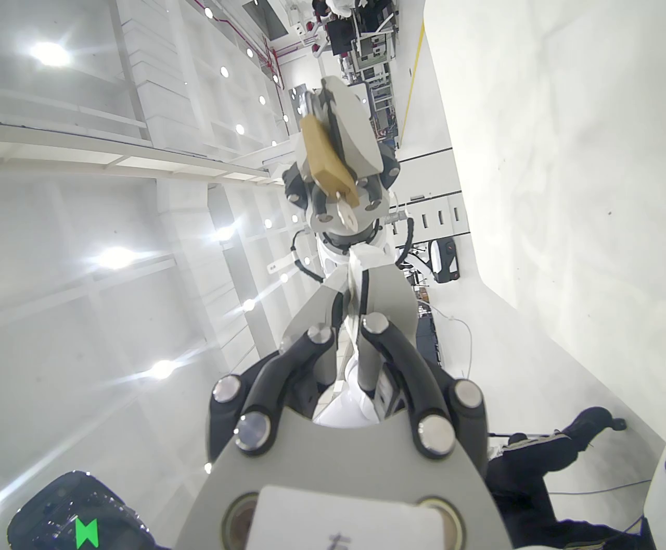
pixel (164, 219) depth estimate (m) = 2.979
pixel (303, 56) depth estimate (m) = 5.201
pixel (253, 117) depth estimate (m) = 4.694
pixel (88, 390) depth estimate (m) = 2.069
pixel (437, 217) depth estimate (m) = 1.836
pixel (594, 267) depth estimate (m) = 0.219
